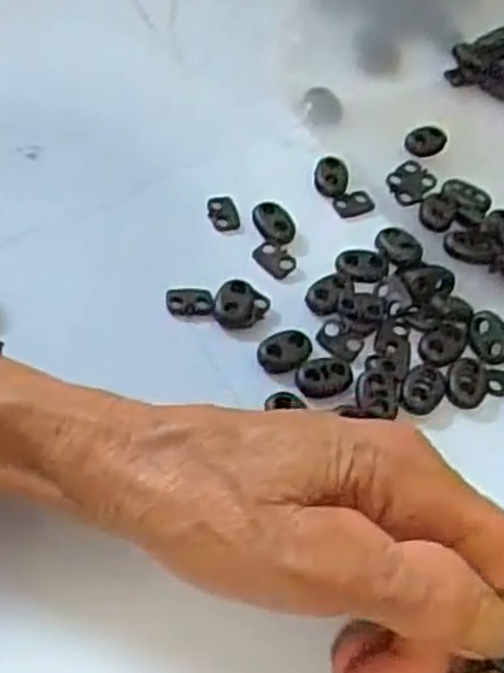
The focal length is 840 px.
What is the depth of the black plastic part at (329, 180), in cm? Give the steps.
Edges: (331, 156), (331, 198)
Real size: about 1.9 cm
Size in pixels = 198 - 156 = 42 px
Distance = focal length * real size / size in pixels = 840 * 1.9 / 42 = 38.0 cm
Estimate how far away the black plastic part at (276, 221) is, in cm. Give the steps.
Edges: (253, 223), (294, 223)
Real size: about 1.8 cm
Size in pixels = 294 - 253 = 41 px
Distance = focal length * real size / size in pixels = 840 * 1.8 / 41 = 36.9 cm
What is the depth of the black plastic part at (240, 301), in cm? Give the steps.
Edges: (213, 305), (270, 305)
Real size: about 2.2 cm
Size in pixels = 270 - 213 = 57 px
Distance = focal length * real size / size in pixels = 840 * 2.2 / 57 = 32.4 cm
